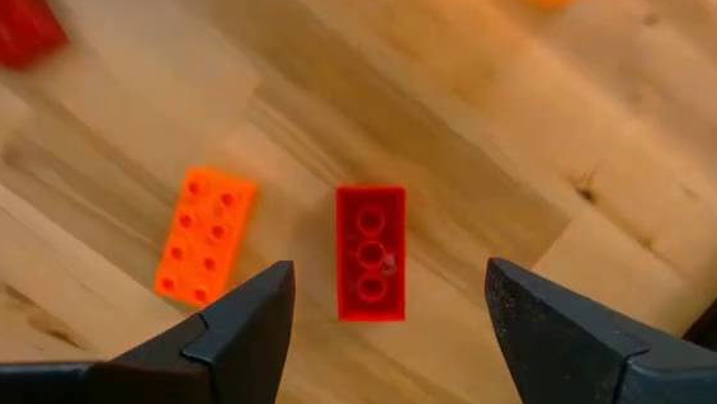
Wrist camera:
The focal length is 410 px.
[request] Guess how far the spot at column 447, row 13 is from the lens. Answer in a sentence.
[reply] The spot at column 447, row 13 has a depth from the camera of 202 millimeters.
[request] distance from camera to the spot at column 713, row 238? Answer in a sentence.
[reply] The spot at column 713, row 238 appears at a camera distance of 217 millimeters.
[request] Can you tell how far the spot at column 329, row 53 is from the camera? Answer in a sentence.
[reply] Measured from the camera, the spot at column 329, row 53 is 204 millimeters away.
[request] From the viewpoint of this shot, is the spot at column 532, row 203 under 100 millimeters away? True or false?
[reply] False
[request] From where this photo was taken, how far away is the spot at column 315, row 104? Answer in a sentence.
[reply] The camera is separated from the spot at column 315, row 104 by 206 millimeters.
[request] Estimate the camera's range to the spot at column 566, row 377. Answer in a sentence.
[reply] Seen from the camera, the spot at column 566, row 377 lies at a depth of 72 millimeters.
